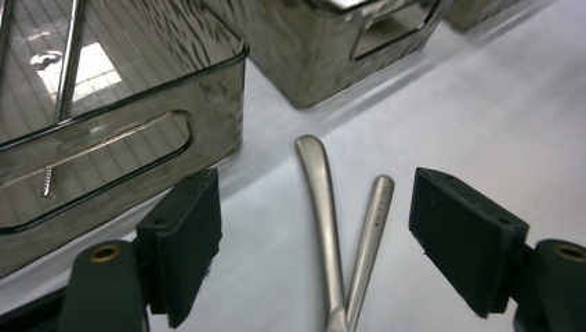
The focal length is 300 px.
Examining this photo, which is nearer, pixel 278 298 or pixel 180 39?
pixel 278 298

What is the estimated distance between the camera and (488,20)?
30.7 cm

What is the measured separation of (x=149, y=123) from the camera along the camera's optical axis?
0.398 ft

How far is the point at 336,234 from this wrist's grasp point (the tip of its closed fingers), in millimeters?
67

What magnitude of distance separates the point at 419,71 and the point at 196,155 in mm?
198

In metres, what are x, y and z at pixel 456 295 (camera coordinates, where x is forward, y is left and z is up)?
(0.166, -0.091, -0.072)

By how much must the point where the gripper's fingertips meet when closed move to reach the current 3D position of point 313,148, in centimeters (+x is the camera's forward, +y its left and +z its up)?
(8.2, -0.3, 1.9)

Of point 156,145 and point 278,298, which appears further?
point 156,145

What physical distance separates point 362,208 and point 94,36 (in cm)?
22.7

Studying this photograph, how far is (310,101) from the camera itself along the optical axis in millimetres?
208

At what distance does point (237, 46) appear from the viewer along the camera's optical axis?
0.13 m

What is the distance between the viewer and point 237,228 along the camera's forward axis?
167 mm

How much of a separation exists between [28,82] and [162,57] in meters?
0.08

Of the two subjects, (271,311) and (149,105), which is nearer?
(149,105)

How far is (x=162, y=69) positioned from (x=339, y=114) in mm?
130

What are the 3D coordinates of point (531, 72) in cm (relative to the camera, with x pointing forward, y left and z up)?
(27.5, -22.0, 8.7)

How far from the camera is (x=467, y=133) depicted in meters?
0.23

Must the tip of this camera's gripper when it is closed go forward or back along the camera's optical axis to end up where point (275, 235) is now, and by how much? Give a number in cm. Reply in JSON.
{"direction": "forward", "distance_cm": 5.5}

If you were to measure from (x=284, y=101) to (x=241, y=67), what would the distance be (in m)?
0.09

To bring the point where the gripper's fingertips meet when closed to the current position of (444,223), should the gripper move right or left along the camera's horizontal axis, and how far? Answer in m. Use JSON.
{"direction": "right", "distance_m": 0.033}

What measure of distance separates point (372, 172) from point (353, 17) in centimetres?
9.4

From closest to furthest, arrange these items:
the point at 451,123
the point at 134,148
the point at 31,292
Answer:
1. the point at 31,292
2. the point at 134,148
3. the point at 451,123

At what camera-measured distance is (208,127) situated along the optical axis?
149mm

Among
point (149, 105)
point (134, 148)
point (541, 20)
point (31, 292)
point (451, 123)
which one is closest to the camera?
point (149, 105)

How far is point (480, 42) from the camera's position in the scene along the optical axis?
0.29 metres

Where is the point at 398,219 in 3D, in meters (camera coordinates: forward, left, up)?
(0.184, -0.065, -0.033)

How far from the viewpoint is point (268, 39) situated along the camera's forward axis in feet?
0.64
